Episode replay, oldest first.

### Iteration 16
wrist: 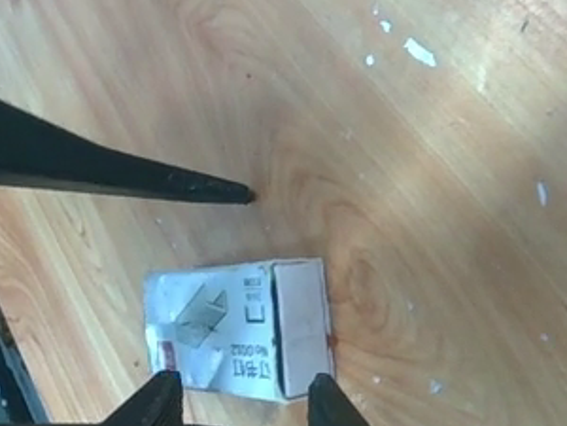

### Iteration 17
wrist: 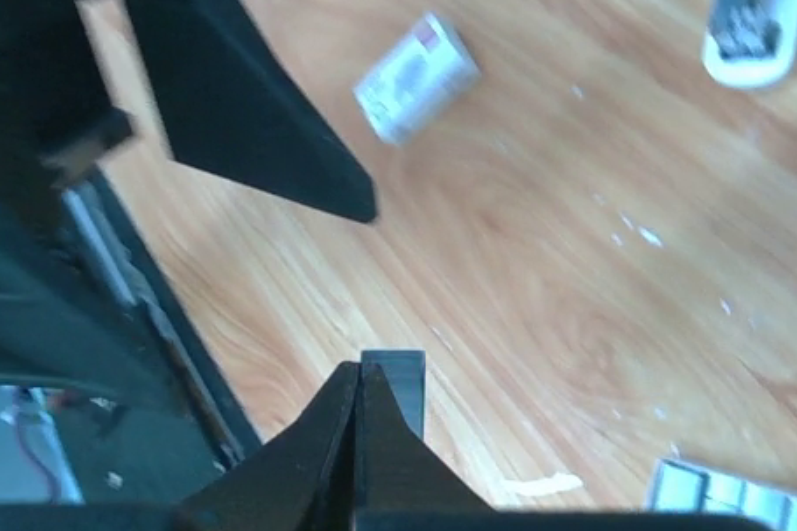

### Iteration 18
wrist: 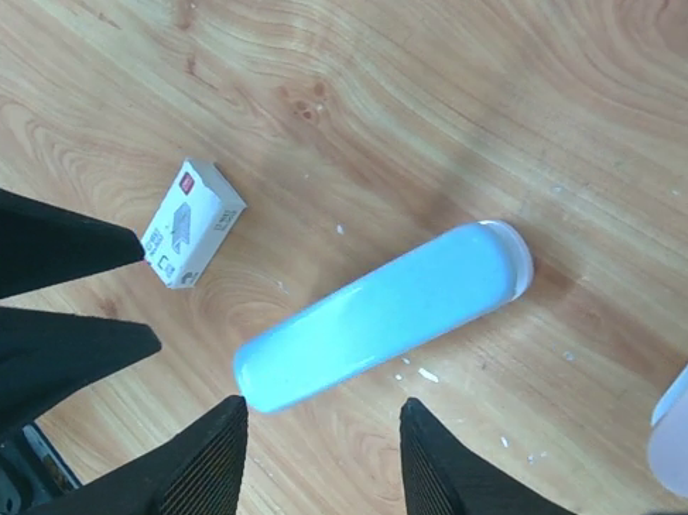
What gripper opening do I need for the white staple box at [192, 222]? Around 0.034 m.
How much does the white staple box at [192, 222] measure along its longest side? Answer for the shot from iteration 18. Around 0.058 m.
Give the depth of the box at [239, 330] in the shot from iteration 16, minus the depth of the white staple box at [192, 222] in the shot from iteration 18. -0.091 m.
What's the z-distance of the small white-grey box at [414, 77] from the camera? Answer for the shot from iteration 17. Around 0.348 m.
